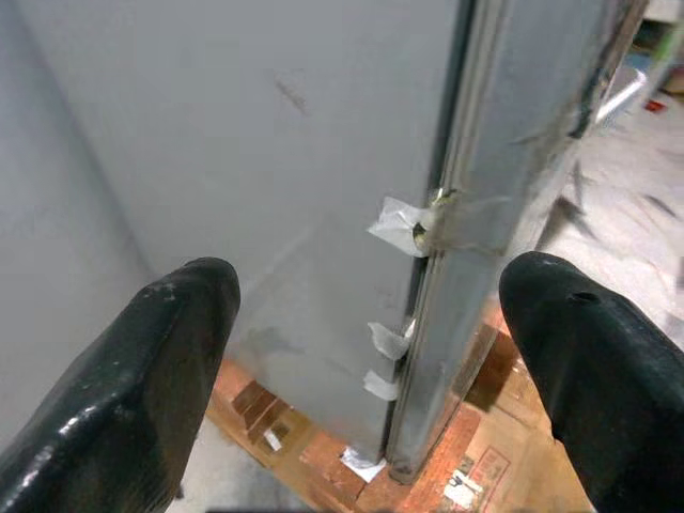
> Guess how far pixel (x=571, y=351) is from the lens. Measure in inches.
Approximately 2.9 in
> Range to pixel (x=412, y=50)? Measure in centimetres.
Approximately 17.7 cm
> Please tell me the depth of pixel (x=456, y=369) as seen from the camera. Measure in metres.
Approximately 0.333 m
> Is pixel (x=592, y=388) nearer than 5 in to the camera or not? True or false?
True
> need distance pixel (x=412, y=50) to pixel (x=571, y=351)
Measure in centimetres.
Approximately 14.5 cm
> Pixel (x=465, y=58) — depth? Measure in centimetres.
Approximately 16.9 cm
